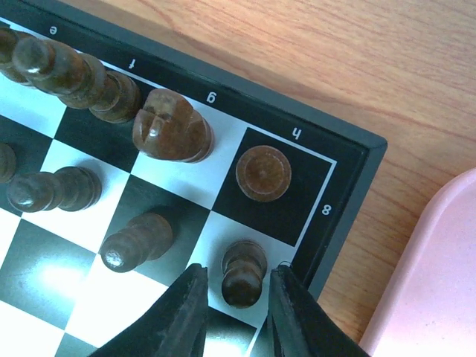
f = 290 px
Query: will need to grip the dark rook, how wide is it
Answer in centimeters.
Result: 1.3 cm
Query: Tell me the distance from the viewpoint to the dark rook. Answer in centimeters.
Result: 7.0 cm
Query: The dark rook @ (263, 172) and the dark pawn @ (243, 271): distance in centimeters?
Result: 2.9 cm
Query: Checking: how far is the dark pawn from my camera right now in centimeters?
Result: 8.0 cm
